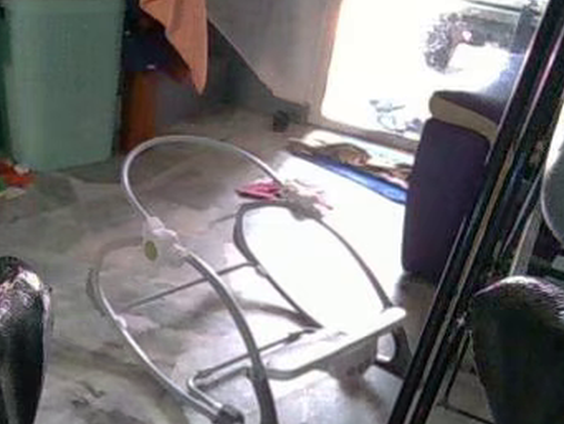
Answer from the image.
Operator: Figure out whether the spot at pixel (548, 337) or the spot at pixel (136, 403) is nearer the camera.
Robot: spot at pixel (548, 337)
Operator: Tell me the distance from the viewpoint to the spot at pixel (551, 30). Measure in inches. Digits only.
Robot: 30.4
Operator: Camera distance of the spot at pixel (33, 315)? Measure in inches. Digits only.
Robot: 3.5
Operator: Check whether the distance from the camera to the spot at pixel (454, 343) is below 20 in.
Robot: no
